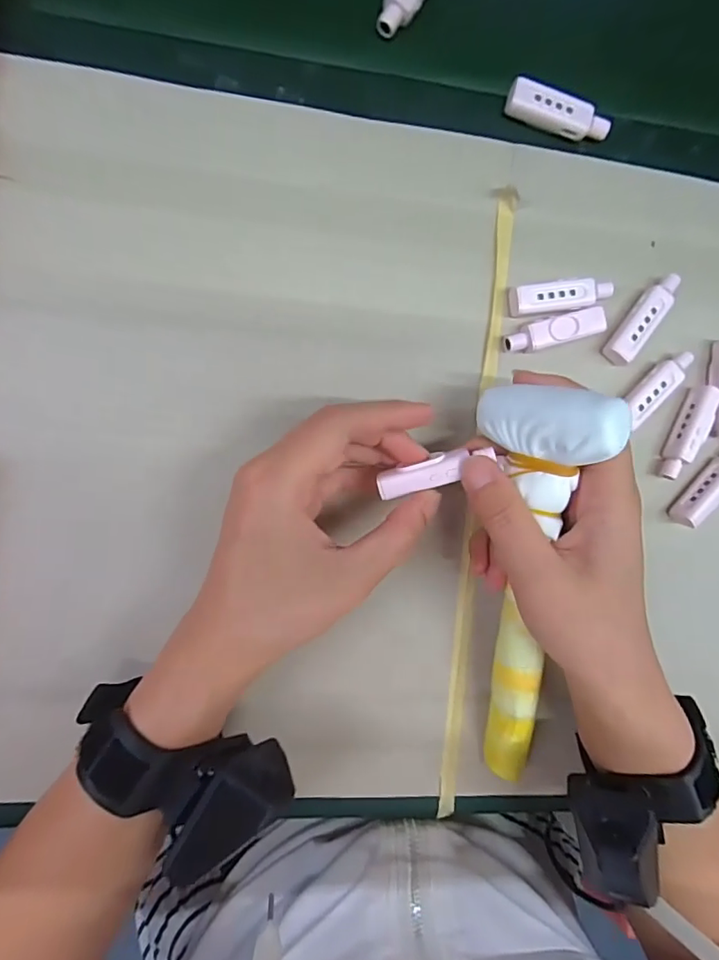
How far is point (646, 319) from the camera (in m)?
0.28
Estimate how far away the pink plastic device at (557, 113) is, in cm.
27.2
